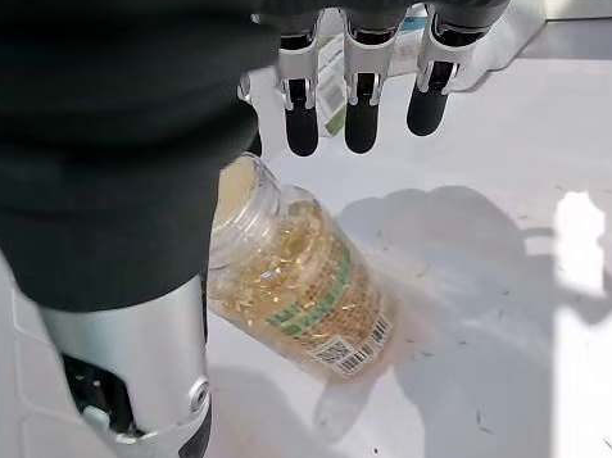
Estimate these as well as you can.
Estimate how far from the lens the point at [212, 146] is. In centimeters, please.
Answer: 6 centimetres
Check whether the distance from the camera to the point at [136, 94] is below 3 centimetres.
Answer: No
Could you work out the distance between the point at [443, 69] and the point at [154, 137]? In centimeters, please.
Answer: 10 centimetres
how far between the point at [37, 249] and the point at [212, 146]
In centimeters, please.
Answer: 3 centimetres
Find the depth of the point at [37, 249]. In centimeters, please.
Answer: 6 centimetres
depth check: the point at [443, 69] vs the point at [154, 137], which is farther
Answer: The point at [443, 69]
what is distance of the point at [182, 117] to the camera
In centimeters, please.
Answer: 6 centimetres
